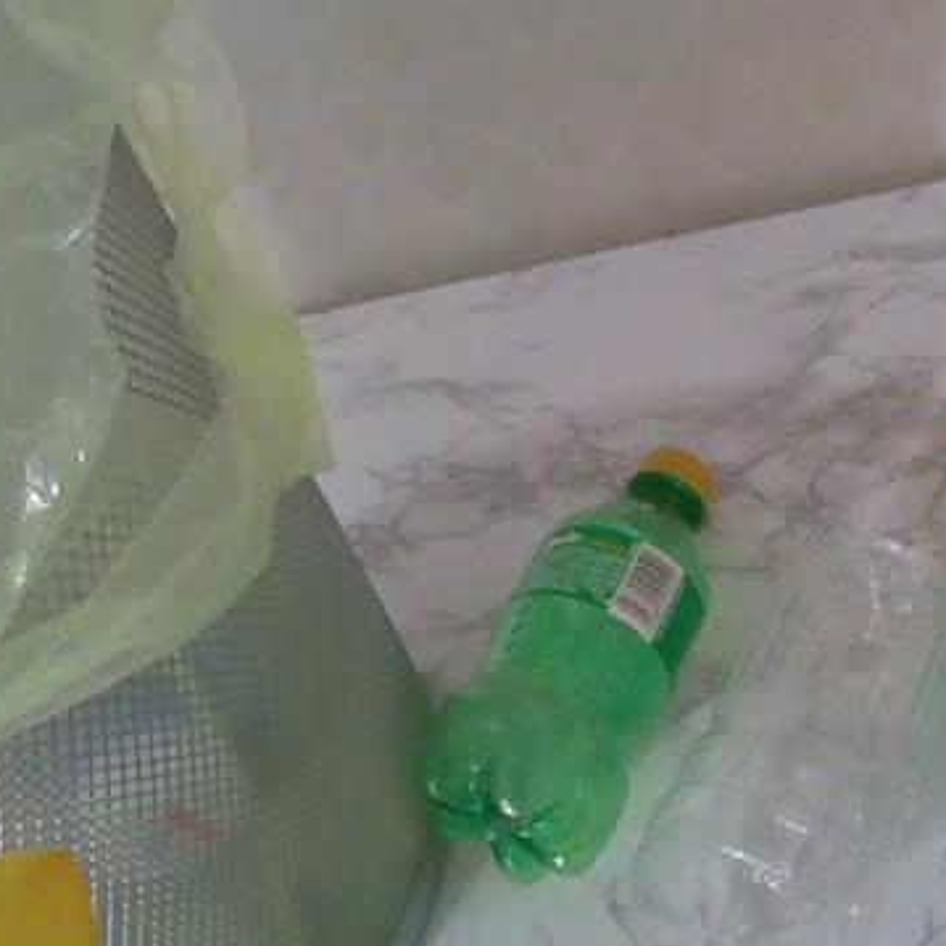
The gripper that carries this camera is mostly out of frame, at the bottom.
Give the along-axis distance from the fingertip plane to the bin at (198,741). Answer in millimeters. 107 mm.
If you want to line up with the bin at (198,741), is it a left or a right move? Left.
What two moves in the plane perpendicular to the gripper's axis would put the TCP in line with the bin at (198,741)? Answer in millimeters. 85 mm to the left; 63 mm down.
